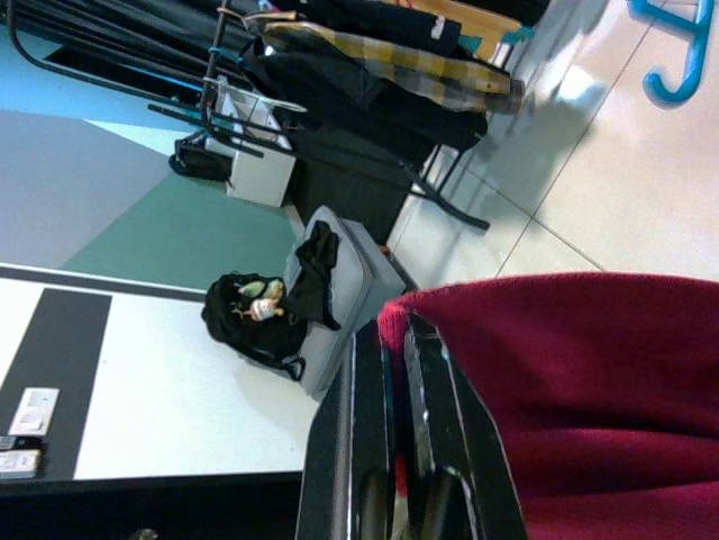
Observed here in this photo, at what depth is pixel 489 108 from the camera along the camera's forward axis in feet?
3.74

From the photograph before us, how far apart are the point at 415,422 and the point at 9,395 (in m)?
1.44

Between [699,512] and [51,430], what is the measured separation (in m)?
1.37

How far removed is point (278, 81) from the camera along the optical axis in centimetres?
106.9

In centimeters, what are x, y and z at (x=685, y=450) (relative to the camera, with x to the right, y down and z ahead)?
(8.2, 4.6, 11.4)

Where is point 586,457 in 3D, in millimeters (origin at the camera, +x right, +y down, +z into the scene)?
(55, 46, 110)

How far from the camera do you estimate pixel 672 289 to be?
0.12 metres

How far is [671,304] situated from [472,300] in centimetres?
5.4

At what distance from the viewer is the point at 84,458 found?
3.597ft

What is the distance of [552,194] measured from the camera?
118.4cm

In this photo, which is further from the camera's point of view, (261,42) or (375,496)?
(261,42)

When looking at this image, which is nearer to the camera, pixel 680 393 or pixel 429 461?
pixel 429 461

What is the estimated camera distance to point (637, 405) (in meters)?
0.12

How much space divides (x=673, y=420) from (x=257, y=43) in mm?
1152

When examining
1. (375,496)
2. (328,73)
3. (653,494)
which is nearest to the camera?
(375,496)

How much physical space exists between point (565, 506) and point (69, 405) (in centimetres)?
139.8

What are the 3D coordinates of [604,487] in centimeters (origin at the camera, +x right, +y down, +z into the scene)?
(5.9, 5.3, 10.9)

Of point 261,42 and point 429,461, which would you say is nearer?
point 429,461

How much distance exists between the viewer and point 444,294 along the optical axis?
0.11 meters

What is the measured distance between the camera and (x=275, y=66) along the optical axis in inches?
41.00

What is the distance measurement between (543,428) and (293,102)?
1.10m

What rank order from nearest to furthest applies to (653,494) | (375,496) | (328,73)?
(375,496) < (653,494) < (328,73)

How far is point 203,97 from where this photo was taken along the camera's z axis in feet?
3.59
